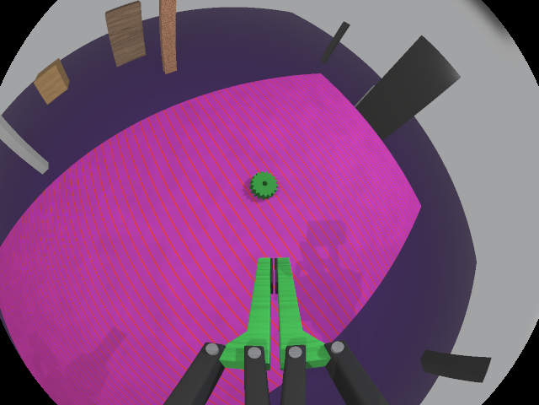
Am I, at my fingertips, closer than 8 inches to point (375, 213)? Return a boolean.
False

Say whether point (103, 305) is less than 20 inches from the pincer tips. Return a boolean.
True

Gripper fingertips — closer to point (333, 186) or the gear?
The gear

